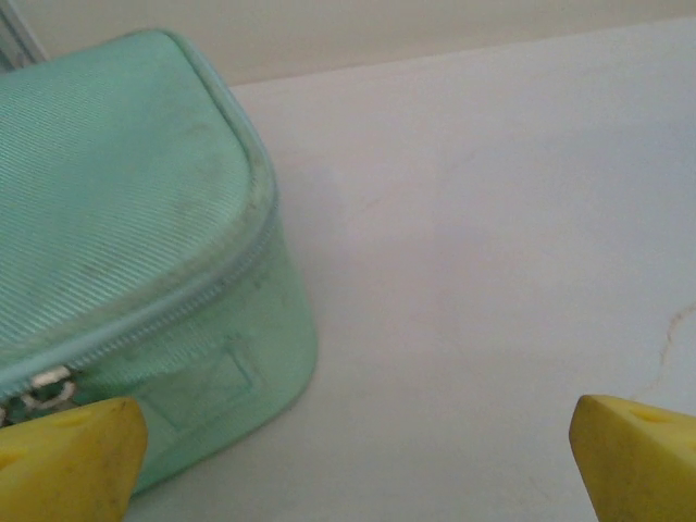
> Identify whichever of the spot at pixel 166,48 and the mint green rounded zip case near 121,218 lies farther from the camera.
the spot at pixel 166,48
> Between the spot at pixel 70,497 and the spot at pixel 206,389, which is at greater depth?
the spot at pixel 206,389
> Along the viewing direction, how far away is the spot at pixel 24,228?
13.9 cm
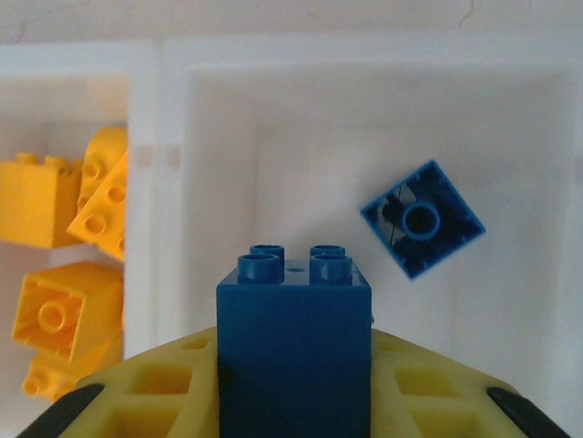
> Identify whichever of the spot at pixel 18,403 and the blue lego near 293,338 lies farther from the camera.
the spot at pixel 18,403
> Between the spot at pixel 423,23 and the spot at pixel 500,280, which is at greater depth?
the spot at pixel 423,23
> Along the viewing direction, how far away is the spot at pixel 374,119?
15.7 cm
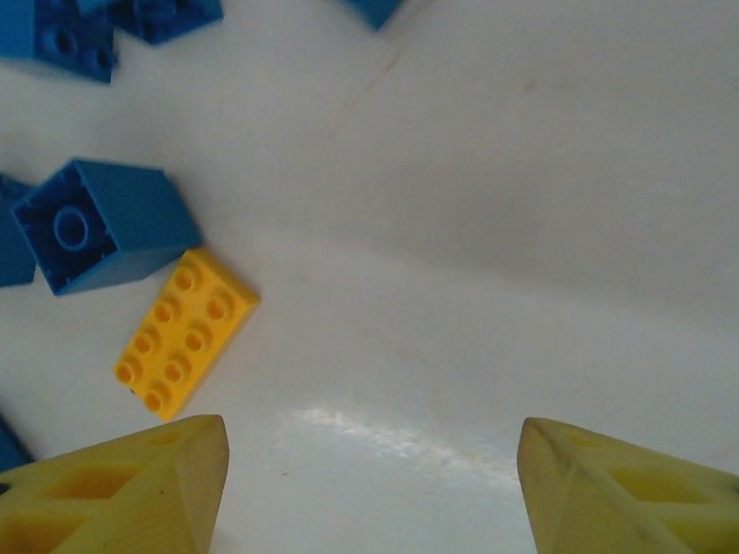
> Identify whichever of the flat yellow plate near 185,332 and the blue cube near 102,225 lies farther from the camera.
the flat yellow plate
> Between the spot at pixel 169,447 and the spot at pixel 351,70, which is at greater depth?
the spot at pixel 351,70
> Along the viewing direction, how far away is the spot at pixel 211,174?
16.8 cm
